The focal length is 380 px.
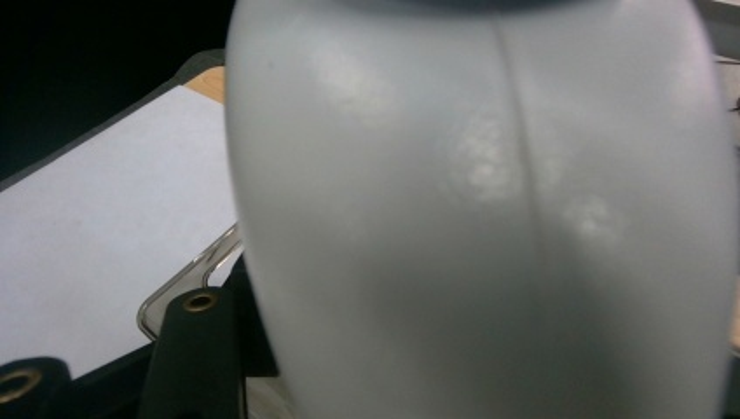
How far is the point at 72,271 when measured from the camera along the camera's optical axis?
28.8cm

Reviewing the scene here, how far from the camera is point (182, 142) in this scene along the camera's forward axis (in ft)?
1.23

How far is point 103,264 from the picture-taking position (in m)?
0.29

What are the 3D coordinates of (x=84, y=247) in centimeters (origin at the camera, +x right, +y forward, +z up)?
(-22.8, 30.1, -3.1)

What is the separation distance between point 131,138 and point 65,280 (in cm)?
15.8

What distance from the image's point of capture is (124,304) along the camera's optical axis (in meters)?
0.27

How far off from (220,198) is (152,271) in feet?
0.26

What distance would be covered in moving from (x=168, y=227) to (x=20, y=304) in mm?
109

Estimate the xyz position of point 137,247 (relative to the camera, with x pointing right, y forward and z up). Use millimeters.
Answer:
(-185, 301, -30)

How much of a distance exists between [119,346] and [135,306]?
0.094 ft

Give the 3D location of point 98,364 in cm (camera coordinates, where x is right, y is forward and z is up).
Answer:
(-17.7, 24.6, -10.1)

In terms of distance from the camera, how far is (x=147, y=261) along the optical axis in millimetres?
293

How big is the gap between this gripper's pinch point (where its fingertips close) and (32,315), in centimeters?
29.9

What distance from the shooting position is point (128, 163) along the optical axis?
0.36 metres

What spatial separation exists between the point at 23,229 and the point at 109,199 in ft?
0.21

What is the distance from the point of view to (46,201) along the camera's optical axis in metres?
0.33

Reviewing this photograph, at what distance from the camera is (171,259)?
0.29 m

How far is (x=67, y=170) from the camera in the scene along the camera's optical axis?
353 millimetres

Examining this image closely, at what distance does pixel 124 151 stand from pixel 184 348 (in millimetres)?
378
